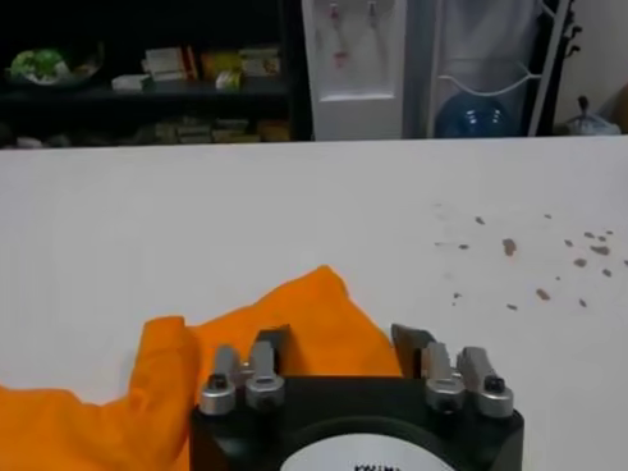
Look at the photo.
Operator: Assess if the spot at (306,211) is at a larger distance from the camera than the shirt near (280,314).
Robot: Yes.
